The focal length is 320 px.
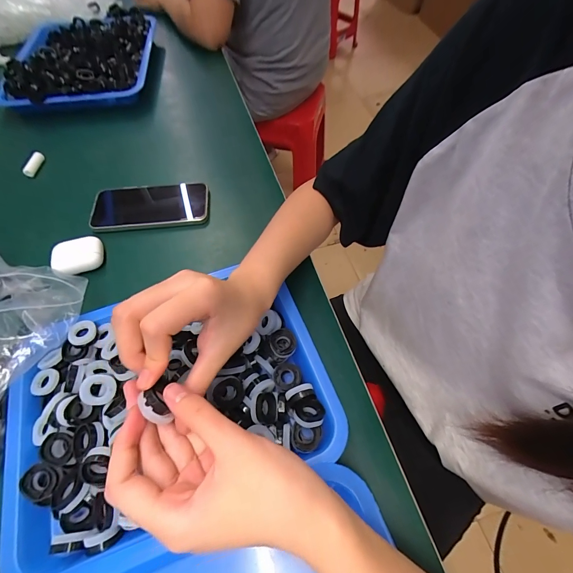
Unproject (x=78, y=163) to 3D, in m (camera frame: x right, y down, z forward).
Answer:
(-0.361, -0.213, 0.554)

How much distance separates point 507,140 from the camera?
8.11 inches

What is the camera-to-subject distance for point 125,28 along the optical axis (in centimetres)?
69.2

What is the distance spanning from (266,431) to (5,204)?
50.9cm

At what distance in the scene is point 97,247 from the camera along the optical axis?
0.40 metres

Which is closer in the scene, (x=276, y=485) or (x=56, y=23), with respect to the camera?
(x=276, y=485)

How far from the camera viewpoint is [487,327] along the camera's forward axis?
277 millimetres

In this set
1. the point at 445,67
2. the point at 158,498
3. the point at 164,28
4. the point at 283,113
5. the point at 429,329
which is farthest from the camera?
the point at 283,113

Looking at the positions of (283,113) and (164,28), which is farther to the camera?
(283,113)

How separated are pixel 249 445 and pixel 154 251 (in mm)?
324

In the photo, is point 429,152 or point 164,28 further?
point 164,28

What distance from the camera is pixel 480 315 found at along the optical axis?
0.917ft

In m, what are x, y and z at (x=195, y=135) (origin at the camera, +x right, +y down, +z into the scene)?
(-0.181, -0.300, 0.634)

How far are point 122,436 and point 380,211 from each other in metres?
0.31

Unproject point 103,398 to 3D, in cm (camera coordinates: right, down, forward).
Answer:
(-15.3, 9.3, 26.7)

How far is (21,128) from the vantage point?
0.57 meters

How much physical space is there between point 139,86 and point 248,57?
0.42m

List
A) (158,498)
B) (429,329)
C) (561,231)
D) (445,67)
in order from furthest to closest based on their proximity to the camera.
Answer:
(429,329), (445,67), (561,231), (158,498)

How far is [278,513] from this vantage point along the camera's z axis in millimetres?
172

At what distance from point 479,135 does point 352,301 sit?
1.246 ft

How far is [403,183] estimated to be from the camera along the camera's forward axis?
0.992 ft

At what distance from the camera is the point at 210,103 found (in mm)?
649

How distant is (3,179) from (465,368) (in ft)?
2.24
